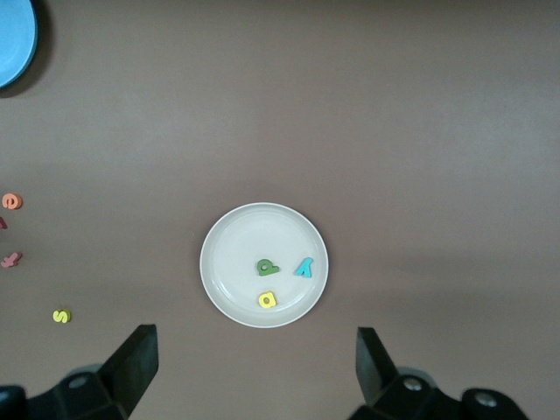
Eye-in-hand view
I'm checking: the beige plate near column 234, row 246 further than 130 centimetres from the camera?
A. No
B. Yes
A
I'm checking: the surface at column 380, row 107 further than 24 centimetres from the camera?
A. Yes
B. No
A
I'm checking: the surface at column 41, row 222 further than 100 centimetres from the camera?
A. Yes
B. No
B
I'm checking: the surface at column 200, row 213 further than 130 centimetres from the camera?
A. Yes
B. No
B
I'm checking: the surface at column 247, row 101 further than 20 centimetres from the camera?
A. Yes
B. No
A
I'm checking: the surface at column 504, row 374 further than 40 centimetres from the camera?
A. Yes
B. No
A
